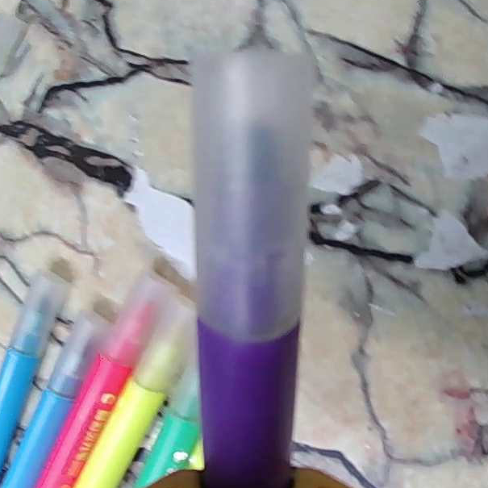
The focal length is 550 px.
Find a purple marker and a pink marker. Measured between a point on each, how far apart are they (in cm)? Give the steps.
Purple marker: at (252, 97), depth ≈ 5.9 cm
Pink marker: at (126, 340), depth ≈ 19.0 cm
Offset across the image ≈ 8.0 cm
Depth offset = 19.0 - 5.9 = 13.1 cm
Distance = sqrt(offset across the image^2 + depth offset^2) = sqrt(8.0^2 + 13.1^2) = 15.3 cm
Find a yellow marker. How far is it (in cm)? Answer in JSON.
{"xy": [168, 352], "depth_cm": 18.8}
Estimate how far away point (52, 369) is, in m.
0.208
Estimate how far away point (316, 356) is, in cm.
18.3
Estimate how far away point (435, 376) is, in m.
0.170
